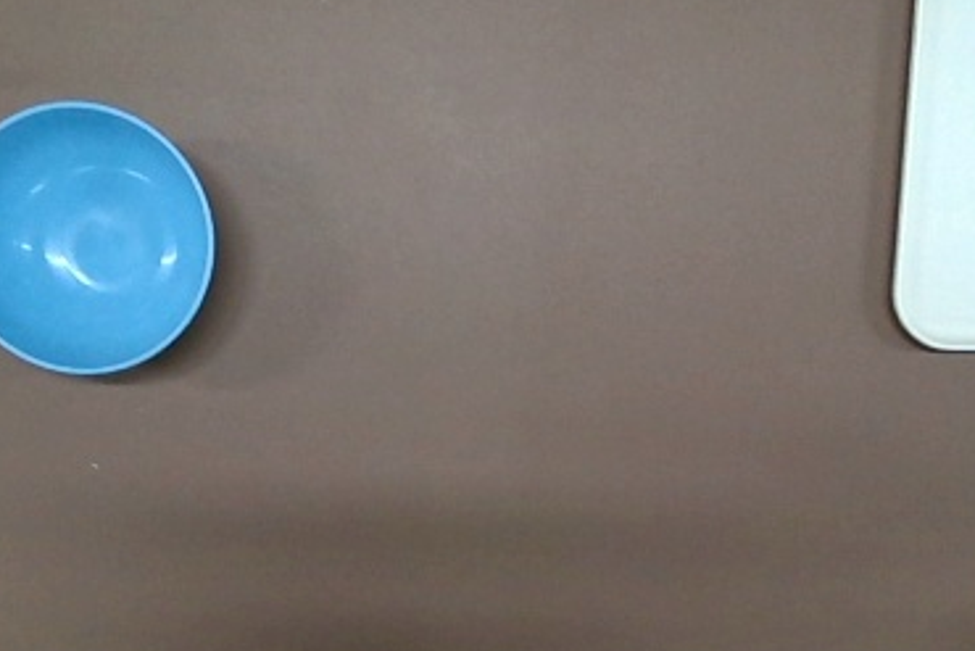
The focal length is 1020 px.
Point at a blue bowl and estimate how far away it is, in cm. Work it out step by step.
Position in the image: (77, 214)
Edge pixels: (80, 101), (80, 372)
Size in the image = 372 − 101 = 271 px
True size ≈ 13.6 cm
Distance from the camera = focal length × true size / size in the image = 1020 × 13.6 / 271 = 51.2 cm
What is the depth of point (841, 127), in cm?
56.4
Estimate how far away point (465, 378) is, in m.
0.58
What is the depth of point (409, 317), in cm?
57.1
